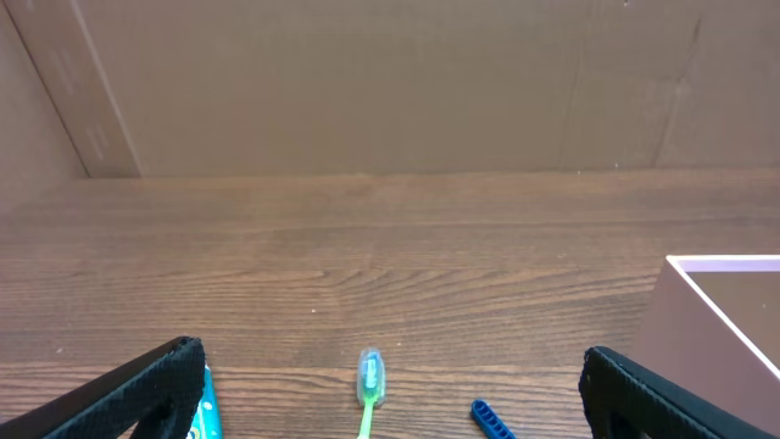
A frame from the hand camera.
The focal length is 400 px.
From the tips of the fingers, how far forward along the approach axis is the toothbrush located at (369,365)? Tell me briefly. Still 13.1 centimeters.
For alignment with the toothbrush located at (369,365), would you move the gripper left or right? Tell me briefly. Easy: left.
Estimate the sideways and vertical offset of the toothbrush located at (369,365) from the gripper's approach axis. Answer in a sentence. Go 1.4 centimeters to the left and 13.8 centimeters down.
